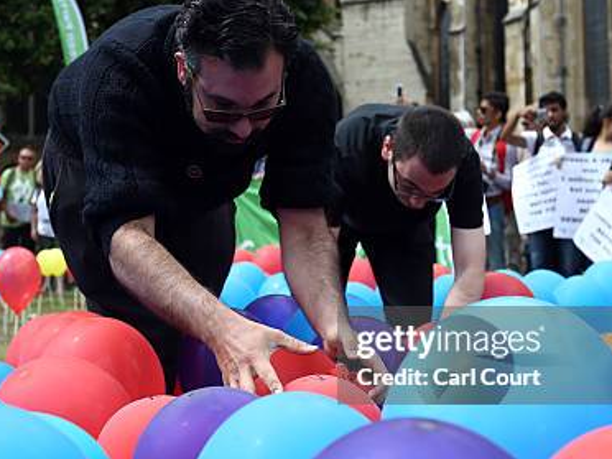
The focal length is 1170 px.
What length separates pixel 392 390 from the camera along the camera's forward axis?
9.41 ft

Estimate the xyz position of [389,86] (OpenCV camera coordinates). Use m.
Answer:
(2.53, -4.37, 36.07)

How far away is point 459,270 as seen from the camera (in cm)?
532

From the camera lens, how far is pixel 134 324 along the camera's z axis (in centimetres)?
460

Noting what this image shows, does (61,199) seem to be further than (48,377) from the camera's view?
Yes

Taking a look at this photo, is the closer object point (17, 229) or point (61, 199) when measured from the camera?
point (61, 199)

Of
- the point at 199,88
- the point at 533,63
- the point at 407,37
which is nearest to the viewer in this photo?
the point at 199,88

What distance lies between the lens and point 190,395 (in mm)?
2568

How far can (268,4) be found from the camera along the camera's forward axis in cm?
307

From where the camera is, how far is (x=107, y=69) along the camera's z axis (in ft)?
11.5

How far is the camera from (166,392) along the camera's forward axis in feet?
14.0

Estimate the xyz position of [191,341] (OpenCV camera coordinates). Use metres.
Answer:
(-0.41, 0.40, 4.23)

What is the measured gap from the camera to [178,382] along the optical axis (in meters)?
4.30

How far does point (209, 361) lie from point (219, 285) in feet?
2.56

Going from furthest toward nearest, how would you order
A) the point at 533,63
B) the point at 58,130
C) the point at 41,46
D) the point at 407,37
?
the point at 407,37 → the point at 533,63 → the point at 41,46 → the point at 58,130

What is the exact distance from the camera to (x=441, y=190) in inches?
179

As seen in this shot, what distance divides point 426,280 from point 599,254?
3.27m

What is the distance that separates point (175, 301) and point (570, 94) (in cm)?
2603

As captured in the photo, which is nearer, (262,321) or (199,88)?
(199,88)

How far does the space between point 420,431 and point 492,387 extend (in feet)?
3.76

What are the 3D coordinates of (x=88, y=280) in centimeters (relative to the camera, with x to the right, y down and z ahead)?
(-86, 20, 459)

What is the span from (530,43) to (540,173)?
20.1 meters

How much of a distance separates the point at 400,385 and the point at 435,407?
0.59 feet
